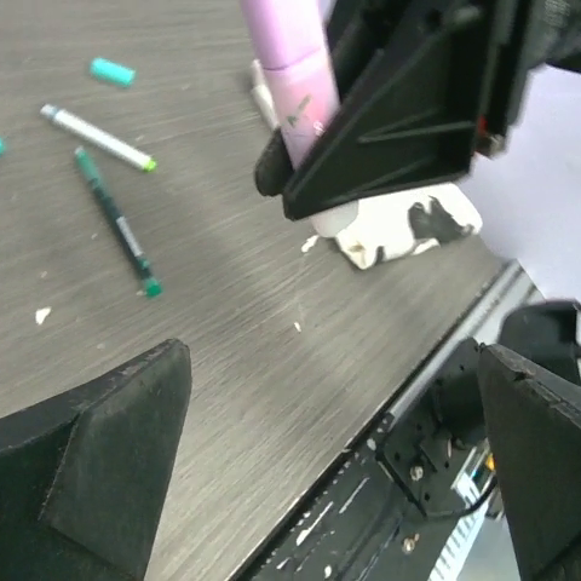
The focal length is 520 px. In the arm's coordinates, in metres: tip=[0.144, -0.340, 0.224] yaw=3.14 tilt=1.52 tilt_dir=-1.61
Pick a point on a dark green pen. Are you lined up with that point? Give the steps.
Dark green pen: at (116, 220)
Spot straight below the gripper: (102, 506)
Offset right in the image ~ -0.042 m, ignoring height (the point only appears right of the landing spot because of the viewpoint)
Offset up in the image ~ 0.178 m
Image right, in the arm's axes = (cos(yaw), sin(yaw)) = (cos(3.14), sin(3.14)) = (-1.000, 0.002)
Image up, in the arm's axes = (-sin(yaw), cos(yaw)) = (-0.002, -1.000)
Move = offset right * image right + offset up * image up = -0.042 * (-1.000, 0.002) + 0.178 * (-0.002, -1.000) = (0.042, -0.178) m
New position = tip + move = (0.144, -0.340) + (0.042, -0.178) = (0.186, -0.518) m
Length of the move = sqrt(0.042**2 + (-0.178)**2) = 0.183 m
Lined up (within 0.02 m)? 0.183 >= 0.02, so no
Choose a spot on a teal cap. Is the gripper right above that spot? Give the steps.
Teal cap: at (111, 73)
Spot straight below the gripper: (102, 506)
Offset right in the image ~ -0.083 m
Offset up in the image ~ 0.311 m
Image right, in the arm's axes = (cos(yaw), sin(yaw)) = (cos(3.14), sin(3.14)) = (-1.000, 0.002)
Image up, in the arm's axes = (-sin(yaw), cos(yaw)) = (-0.002, -1.000)
Move = offset right * image right + offset up * image up = -0.083 * (-1.000, 0.002) + 0.311 * (-0.002, -1.000) = (0.082, -0.311) m
New position = tip + move = (0.144, -0.340) + (0.082, -0.311) = (0.226, -0.651) m
Length of the move = sqrt(0.082**2 + (-0.311)**2) = 0.322 m
Lined up (within 0.02 m)? 0.322 >= 0.02, so no
